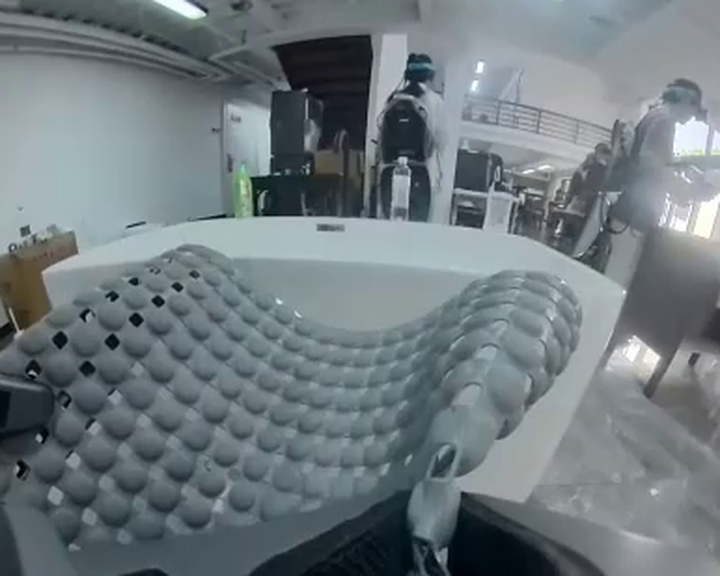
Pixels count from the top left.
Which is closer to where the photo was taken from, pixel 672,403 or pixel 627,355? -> pixel 672,403
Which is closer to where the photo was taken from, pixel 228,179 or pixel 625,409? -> pixel 625,409
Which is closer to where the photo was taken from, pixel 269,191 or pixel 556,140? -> pixel 269,191
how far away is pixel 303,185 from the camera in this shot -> 312 cm
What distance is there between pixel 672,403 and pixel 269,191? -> 387 cm
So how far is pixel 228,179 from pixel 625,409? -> 588 cm
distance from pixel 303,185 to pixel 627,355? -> 322 cm
